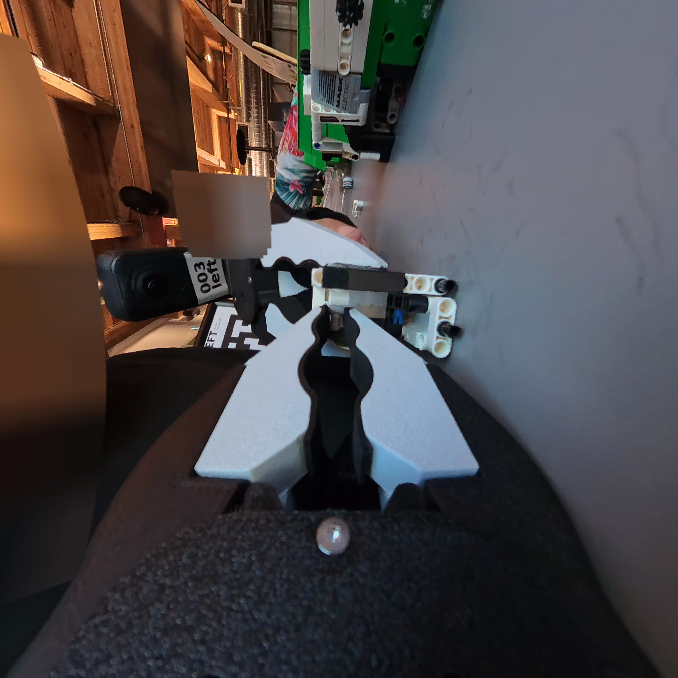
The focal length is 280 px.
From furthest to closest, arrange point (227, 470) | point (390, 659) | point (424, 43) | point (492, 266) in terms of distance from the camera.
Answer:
point (424, 43), point (492, 266), point (227, 470), point (390, 659)

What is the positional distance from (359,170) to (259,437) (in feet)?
1.537

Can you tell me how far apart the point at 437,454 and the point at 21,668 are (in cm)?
7.6

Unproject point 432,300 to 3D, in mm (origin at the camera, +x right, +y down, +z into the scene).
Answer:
(38, -16, 116)

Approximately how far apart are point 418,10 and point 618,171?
165 mm

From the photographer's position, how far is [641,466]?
4.7cm

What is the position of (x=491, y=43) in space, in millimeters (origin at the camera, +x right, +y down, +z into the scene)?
(50, -98, 94)

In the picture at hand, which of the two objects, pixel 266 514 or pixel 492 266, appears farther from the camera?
pixel 492 266

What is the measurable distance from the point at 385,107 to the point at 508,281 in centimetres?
20.4

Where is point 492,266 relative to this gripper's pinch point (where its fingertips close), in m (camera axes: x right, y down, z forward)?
(0.049, -0.008, -0.063)

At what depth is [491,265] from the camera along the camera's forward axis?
0.090 m

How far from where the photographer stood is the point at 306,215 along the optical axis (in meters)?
0.234

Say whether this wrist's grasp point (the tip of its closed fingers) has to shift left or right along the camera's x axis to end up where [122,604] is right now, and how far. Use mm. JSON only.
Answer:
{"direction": "left", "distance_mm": 31}

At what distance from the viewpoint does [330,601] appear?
0.139ft

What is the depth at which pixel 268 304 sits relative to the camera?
0.678 feet

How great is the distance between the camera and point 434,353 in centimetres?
11.4

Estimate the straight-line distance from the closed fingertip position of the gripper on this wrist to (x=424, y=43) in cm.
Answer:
15.6

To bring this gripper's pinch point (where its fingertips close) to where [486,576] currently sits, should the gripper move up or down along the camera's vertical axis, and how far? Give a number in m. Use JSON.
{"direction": "down", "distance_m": 0.052}

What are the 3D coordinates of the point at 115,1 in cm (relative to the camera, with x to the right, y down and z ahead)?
(-230.1, -347.2, 293.0)

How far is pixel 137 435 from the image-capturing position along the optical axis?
252 millimetres

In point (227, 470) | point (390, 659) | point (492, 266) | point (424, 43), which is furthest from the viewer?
point (424, 43)

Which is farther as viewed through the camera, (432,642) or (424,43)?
(424,43)

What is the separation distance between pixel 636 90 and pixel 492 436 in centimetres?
7.2

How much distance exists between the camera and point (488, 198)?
0.092m

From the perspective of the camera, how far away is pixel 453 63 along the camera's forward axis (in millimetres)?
122

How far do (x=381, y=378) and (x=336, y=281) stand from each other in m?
0.049

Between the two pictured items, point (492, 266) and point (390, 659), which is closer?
point (390, 659)
